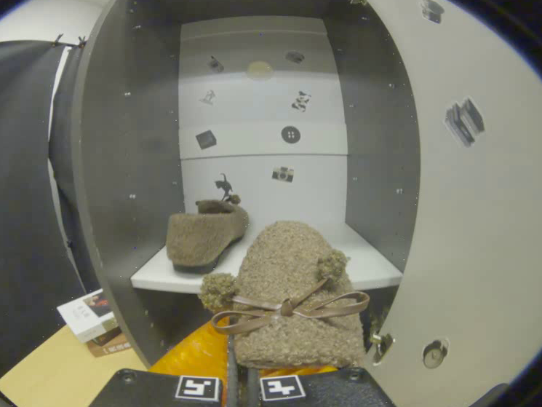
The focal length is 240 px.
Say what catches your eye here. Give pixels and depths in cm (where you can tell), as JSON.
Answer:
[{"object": "white shelf", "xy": [367, 264], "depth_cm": 30.8}, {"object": "back panel", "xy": [262, 123], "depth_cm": 46.5}, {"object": "small white box", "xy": [88, 314], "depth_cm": 38.2}, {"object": "fuzzy brown slipper", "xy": [300, 298]}, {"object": "cabinet door", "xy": [492, 211]}, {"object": "light wooden floor", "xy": [54, 381]}]

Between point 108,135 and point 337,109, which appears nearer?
point 108,135

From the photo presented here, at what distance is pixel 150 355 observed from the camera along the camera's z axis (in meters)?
0.248

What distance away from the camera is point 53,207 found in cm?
66.5

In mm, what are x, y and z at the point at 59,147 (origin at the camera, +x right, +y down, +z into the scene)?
(-834, -299, 656)

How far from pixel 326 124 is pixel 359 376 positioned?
48.9 centimetres

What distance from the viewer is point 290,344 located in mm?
90

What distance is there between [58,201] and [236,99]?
856 mm

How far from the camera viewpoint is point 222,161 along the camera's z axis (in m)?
0.480

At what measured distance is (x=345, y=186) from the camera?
497 millimetres

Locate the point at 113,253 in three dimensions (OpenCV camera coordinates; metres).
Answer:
(-0.179, 0.063, 0.225)

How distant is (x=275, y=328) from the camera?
100 millimetres

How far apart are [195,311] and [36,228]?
30.57 inches

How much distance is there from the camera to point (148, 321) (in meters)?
0.271

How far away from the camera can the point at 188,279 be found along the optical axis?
0.265 metres

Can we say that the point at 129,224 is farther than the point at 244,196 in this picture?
No

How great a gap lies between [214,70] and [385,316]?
0.599 m
